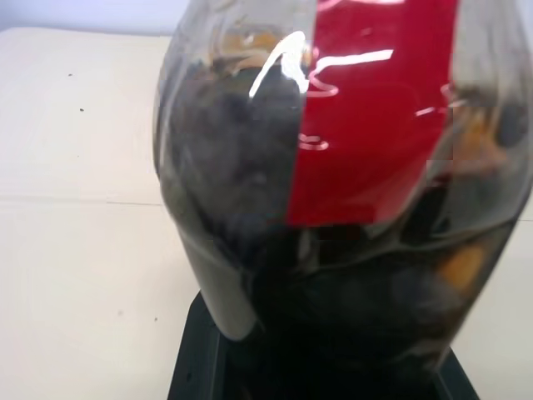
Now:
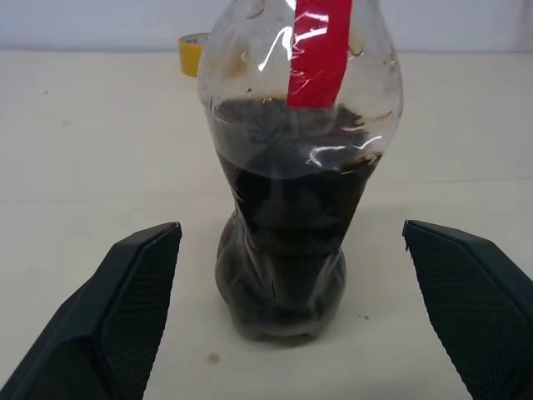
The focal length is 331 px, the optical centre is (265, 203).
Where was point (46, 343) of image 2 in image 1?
on the gripper
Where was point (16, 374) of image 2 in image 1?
on the gripper
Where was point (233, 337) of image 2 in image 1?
hidden
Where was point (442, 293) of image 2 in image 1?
on the gripper
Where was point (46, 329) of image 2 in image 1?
on the gripper
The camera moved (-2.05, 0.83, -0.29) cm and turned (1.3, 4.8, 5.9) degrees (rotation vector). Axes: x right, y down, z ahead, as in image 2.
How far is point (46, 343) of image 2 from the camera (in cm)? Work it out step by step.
Match in image 1: it moves with the camera, so can't triangulate
Estimated depth ≈ 5.7 cm
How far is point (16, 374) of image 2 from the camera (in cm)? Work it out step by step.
Match in image 1: it moves with the camera, so can't triangulate
Estimated depth ≈ 5.3 cm
